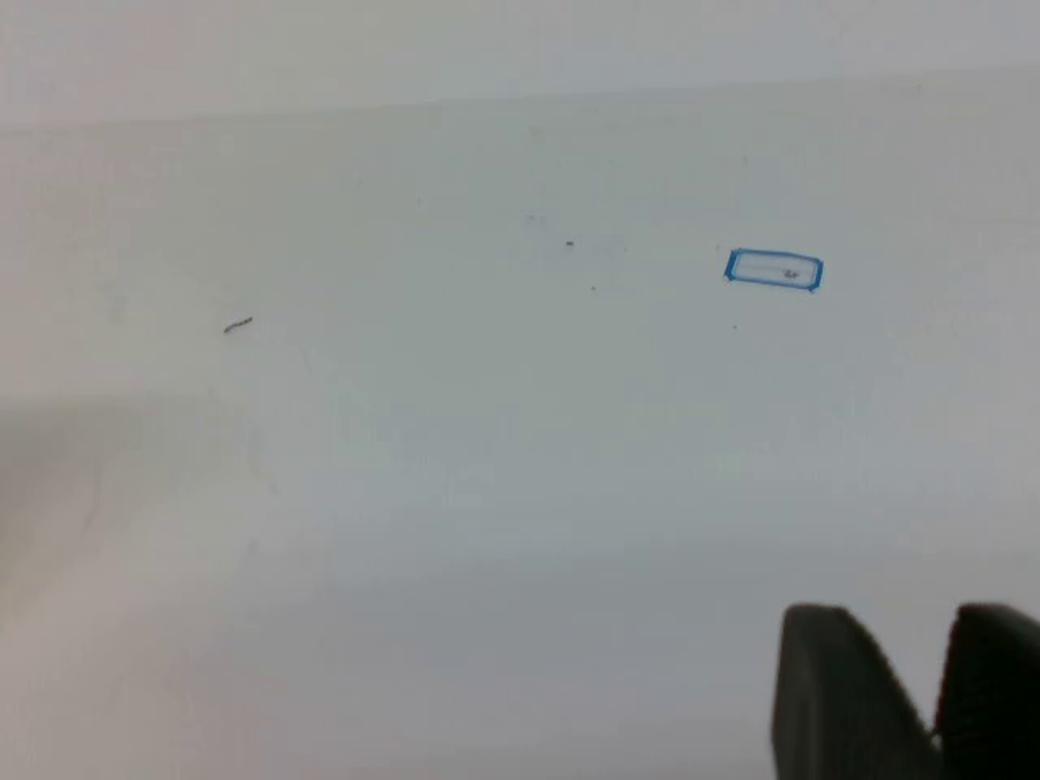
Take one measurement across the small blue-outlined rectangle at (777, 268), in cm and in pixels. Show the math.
Real size: about 3.9 cm
Edge pixels: (728, 262), (821, 274)
Size in pixels = sqrt((821 - 728)^2 + (274 - 262)^2) = 94 px
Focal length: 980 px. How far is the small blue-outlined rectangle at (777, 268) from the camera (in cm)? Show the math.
Distance from the camera = focal length * real size / size in pixels = 980 * 3.9 / 94 = 40.7 cm
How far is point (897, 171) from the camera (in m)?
0.466
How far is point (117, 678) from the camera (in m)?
0.303
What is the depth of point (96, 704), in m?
0.297
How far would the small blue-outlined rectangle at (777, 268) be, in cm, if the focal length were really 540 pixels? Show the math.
Distance from the camera = focal length * real size / size in pixels = 540 * 3.9 / 94 = 22.4 cm
